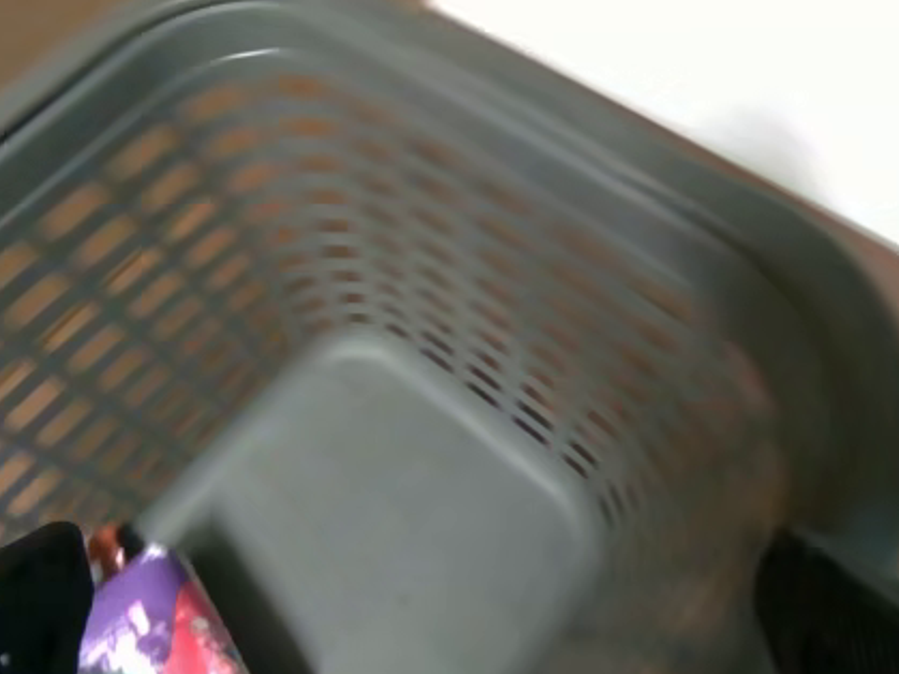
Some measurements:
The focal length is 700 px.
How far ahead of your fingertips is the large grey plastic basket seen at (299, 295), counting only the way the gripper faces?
0.301 meters

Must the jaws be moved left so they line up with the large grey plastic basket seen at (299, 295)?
yes

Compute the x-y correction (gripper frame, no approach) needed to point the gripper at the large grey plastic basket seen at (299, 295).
0.071 meters to the left, 0.096 meters down

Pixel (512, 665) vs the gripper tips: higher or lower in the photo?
lower

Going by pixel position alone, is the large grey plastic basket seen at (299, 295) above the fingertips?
yes

